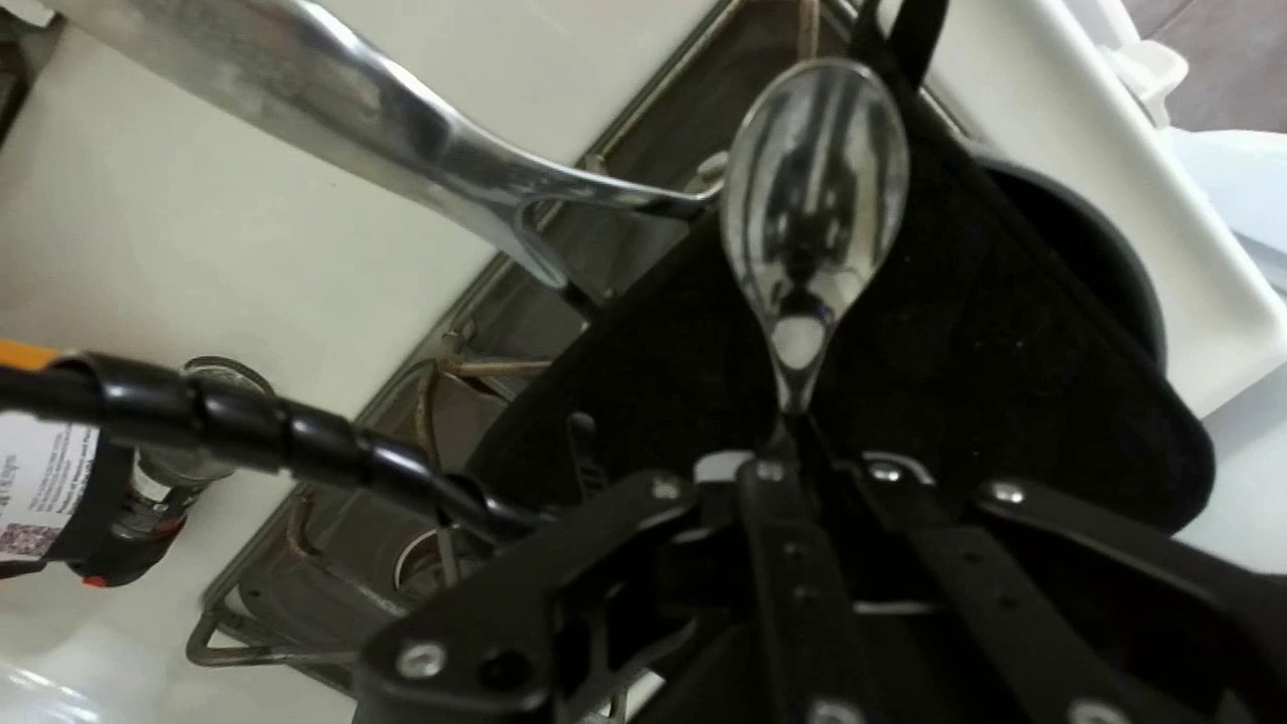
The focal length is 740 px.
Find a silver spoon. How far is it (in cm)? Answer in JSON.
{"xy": [815, 177], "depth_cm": 13.3}
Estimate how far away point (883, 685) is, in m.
0.08
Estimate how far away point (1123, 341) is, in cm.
20.4
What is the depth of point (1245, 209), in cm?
45.5
